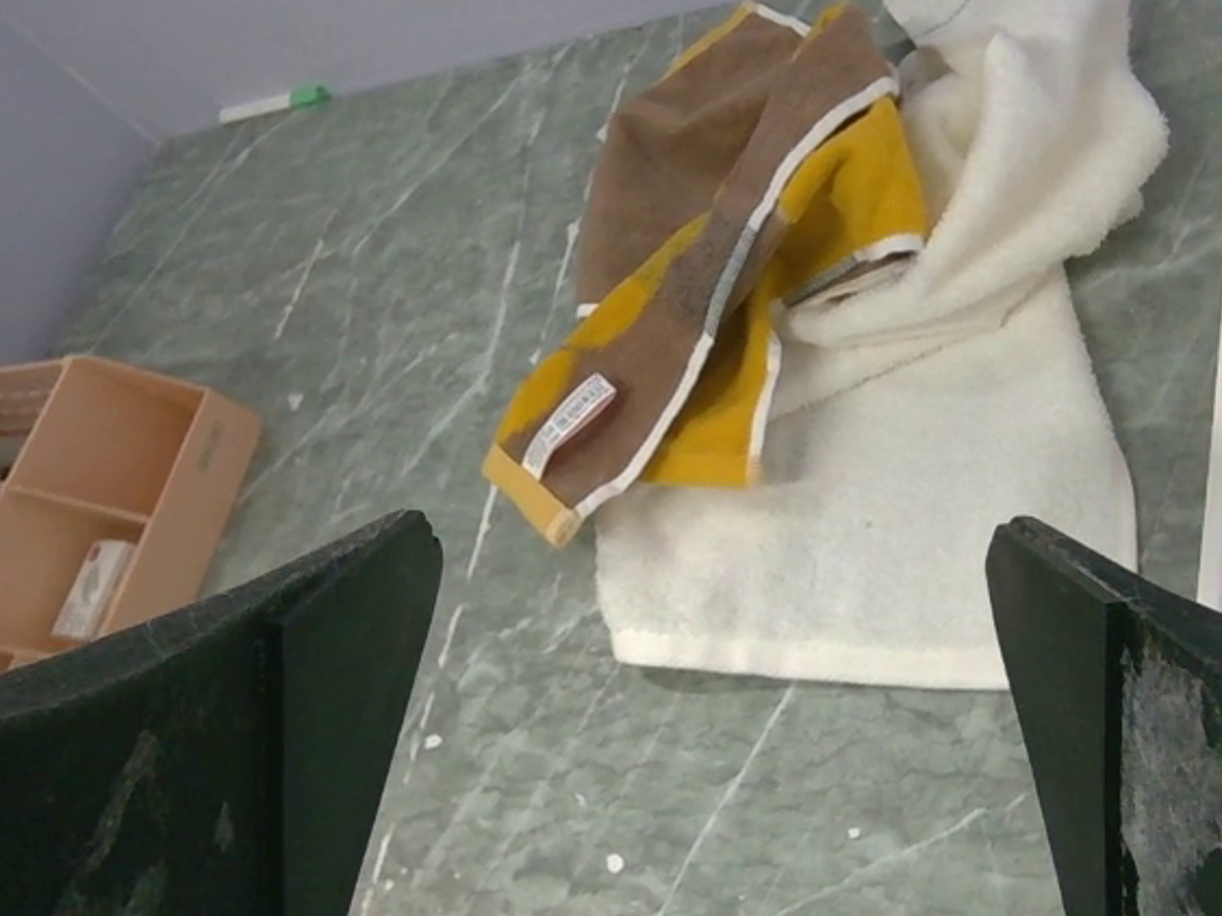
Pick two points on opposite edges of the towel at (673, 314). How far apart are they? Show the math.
Actual span ≈ 24.9 cm
Edges: (529, 520), (870, 35)
Span in the image = sqrt((870 - 529)^2 + (520 - 35)^2) = 593 px
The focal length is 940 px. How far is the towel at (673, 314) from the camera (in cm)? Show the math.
Distance = focal length * actual span / span in the image = 940 * 24.9 / 593 = 39.5 cm
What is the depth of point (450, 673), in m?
0.437
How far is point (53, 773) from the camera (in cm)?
6.8
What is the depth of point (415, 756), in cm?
42.4
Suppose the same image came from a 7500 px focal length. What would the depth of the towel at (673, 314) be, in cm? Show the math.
Distance = focal length * actual span / span in the image = 7500 * 24.9 / 593 = 314.9 cm
